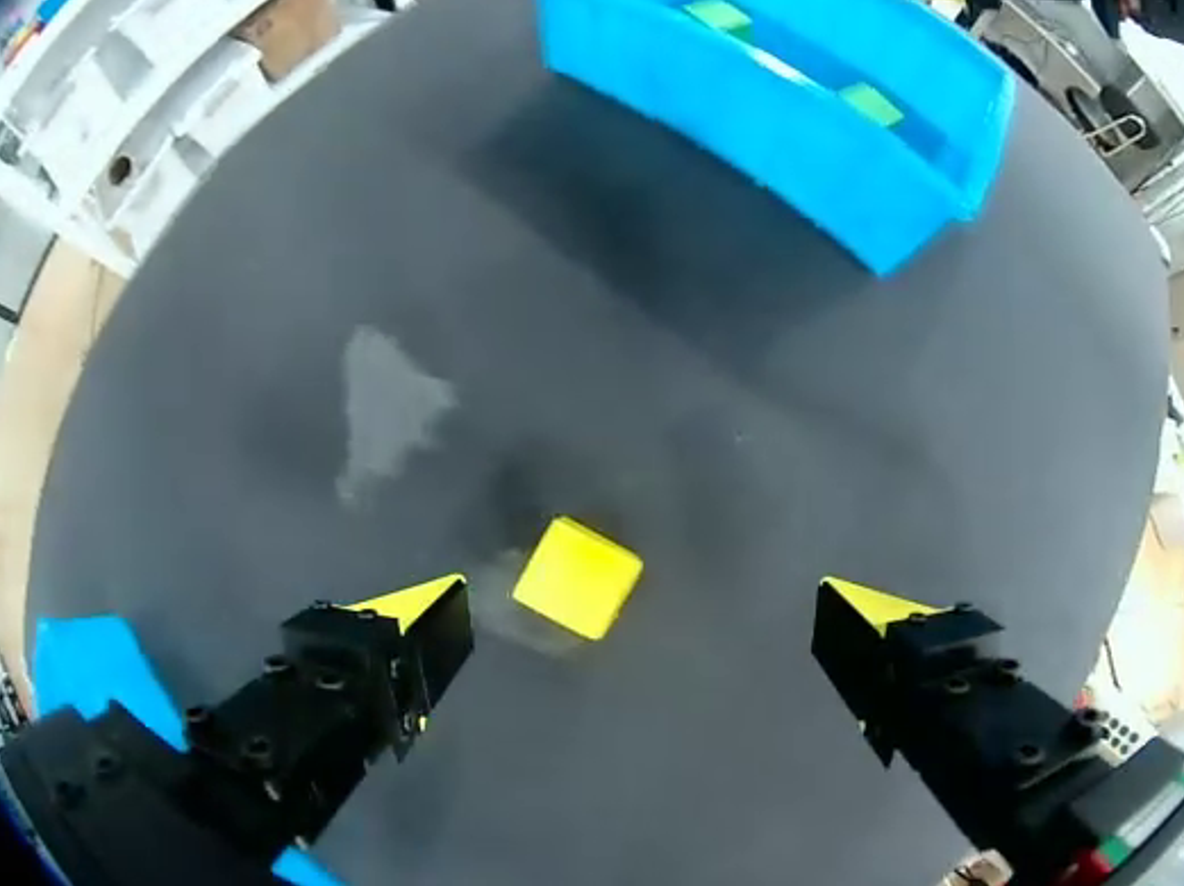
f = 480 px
### I'm curious how wide the square-on yellow cube located at (580, 580) is. Roughly is fine. Tell me briefly.
About 3 cm, judging by the image.

### the depth at the blue bin located at (757, 98)? Roughly is fine. Tell me briefly.
16 cm.

### So how far away from us is the square-on yellow cube located at (580, 580) in this picture? Roughly is fine. Tell me briefly.
I'd say 14 cm.

### what is distance between the blue bin located at (757, 98) and the square-on yellow cube located at (580, 580)
Roughly is fine. Tell me briefly.
Around 19 cm.

